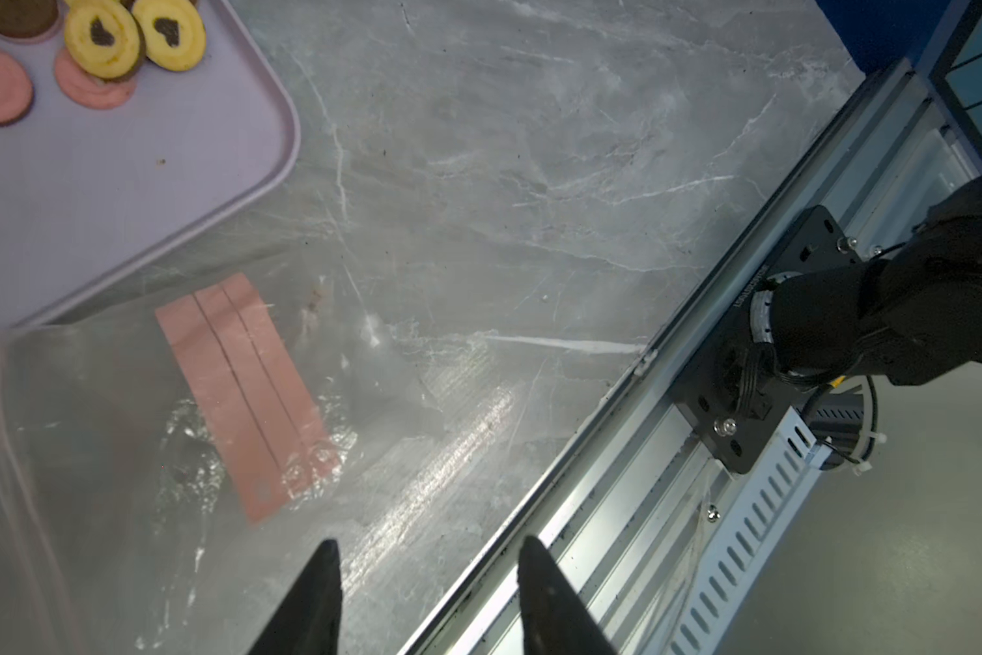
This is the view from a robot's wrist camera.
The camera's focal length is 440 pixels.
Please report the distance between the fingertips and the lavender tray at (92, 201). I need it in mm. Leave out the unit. 205
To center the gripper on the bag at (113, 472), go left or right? left
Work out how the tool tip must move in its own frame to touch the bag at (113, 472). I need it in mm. left 135; down 51; forward 75
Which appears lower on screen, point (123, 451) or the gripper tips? the gripper tips
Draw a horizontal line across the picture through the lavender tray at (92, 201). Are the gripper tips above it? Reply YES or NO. NO
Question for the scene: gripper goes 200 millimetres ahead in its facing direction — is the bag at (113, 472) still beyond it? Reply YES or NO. NO
